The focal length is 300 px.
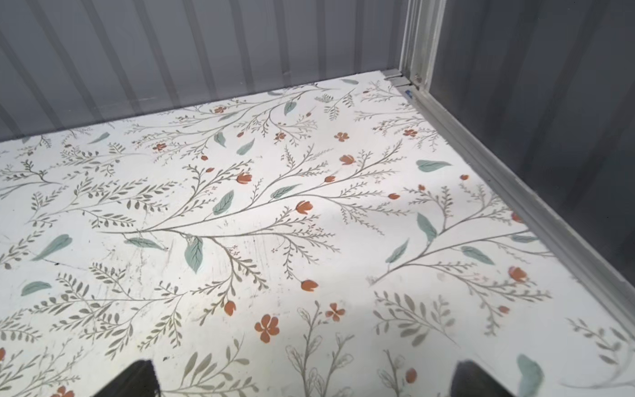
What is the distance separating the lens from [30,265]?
0.242 meters

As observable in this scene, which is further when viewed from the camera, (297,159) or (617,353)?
(297,159)

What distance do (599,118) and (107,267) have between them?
411 millimetres

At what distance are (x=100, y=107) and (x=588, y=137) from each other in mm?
571

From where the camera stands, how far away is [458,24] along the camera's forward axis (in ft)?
1.301

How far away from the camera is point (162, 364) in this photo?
0.185m

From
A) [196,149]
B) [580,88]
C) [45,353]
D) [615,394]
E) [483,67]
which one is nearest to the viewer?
[615,394]

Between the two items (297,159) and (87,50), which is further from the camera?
(87,50)

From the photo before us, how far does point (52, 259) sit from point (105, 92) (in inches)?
10.49

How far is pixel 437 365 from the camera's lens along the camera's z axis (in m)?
0.178

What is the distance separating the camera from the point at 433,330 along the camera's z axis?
0.630 ft

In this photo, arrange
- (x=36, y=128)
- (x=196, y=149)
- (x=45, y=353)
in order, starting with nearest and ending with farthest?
(x=45, y=353)
(x=196, y=149)
(x=36, y=128)

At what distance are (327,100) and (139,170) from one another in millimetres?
237

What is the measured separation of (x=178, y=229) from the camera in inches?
10.27

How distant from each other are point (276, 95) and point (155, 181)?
0.639 ft

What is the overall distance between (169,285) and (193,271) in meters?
0.019

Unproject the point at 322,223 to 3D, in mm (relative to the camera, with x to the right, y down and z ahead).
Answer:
(3, 20, 258)

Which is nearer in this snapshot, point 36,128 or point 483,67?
point 483,67

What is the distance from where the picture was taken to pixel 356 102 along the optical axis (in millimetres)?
394

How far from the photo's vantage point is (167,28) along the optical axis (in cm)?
39.0

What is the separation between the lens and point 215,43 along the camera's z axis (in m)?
0.415

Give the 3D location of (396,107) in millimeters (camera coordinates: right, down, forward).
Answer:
(95, -104, 380)

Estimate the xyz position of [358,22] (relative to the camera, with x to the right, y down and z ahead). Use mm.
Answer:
(56, -235, 443)
